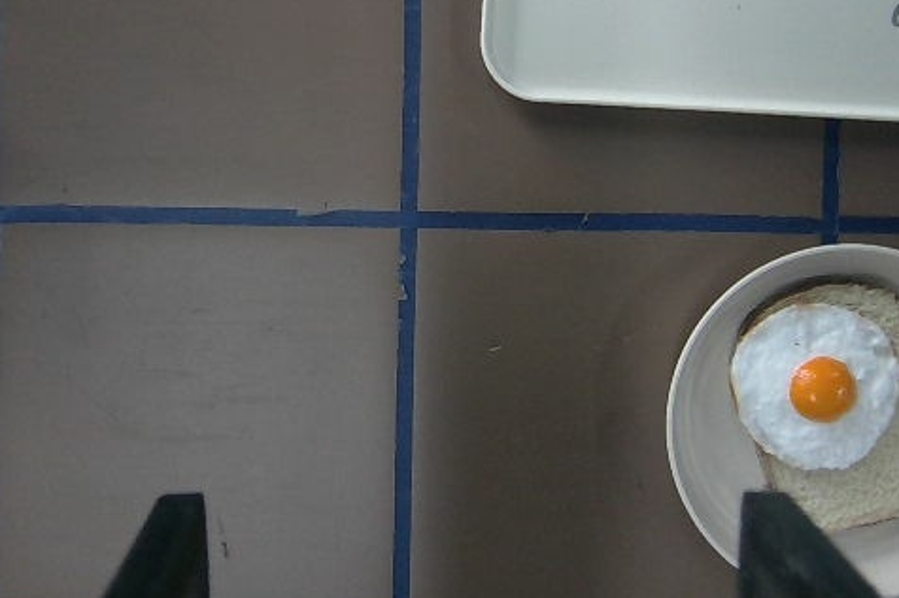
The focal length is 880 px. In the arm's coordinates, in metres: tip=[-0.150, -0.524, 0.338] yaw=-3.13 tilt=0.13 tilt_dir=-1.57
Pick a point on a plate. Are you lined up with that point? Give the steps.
Plate: at (705, 453)
Where the gripper would land: (424, 312)
Gap right in the picture ≈ 0.155 m
Gap up in the picture ≈ -0.083 m
Picture right, in the arm's axes = (cos(yaw), sin(yaw)) = (cos(-3.13), sin(-3.13)) = (-1.000, -0.012)
Picture up, in the arm's axes = (-sin(yaw), cos(yaw)) = (0.012, -1.000)
Move = gap right · picture right + gap up · picture up = 0.155 · (-1.000, -0.012) + (-0.083) · (0.012, -1.000) = (-0.156, 0.081) m
Goal = tip + move = (-0.150, -0.524) + (-0.156, 0.081) = (-0.306, -0.443) m
Distance to move = √((-0.156)² + 0.081²) = 0.176 m
Lined up (within 0.02 m)? 0.176 ≥ 0.02, so no
